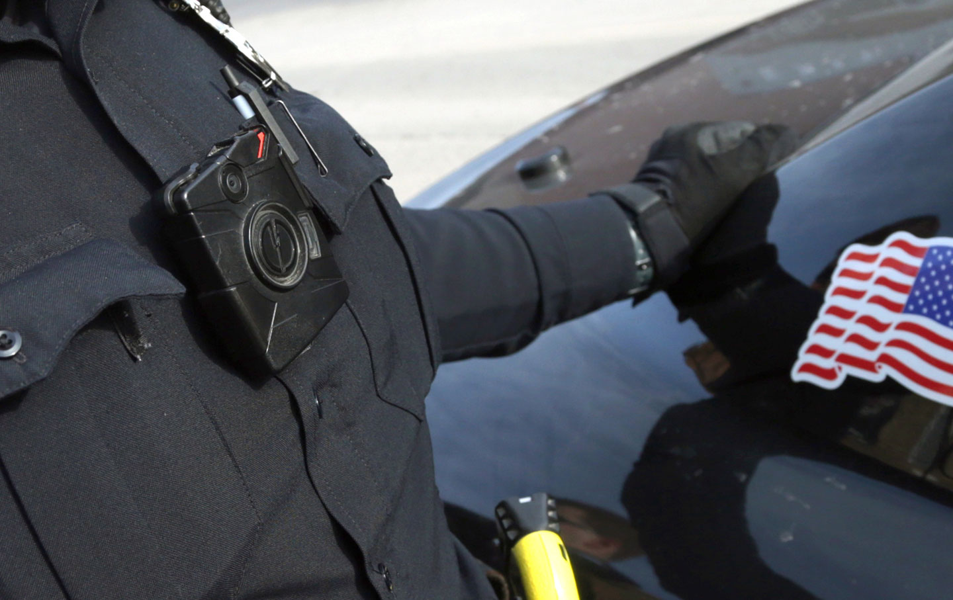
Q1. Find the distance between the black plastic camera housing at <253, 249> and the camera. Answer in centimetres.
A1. 57.8

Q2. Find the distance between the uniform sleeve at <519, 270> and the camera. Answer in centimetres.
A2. 79.1

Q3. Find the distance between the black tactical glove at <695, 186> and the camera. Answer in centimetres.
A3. 81.4

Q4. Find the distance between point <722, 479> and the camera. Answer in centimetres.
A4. 68.9

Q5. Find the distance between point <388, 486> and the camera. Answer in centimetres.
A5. 63.1

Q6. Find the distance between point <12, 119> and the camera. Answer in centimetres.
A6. 56.3

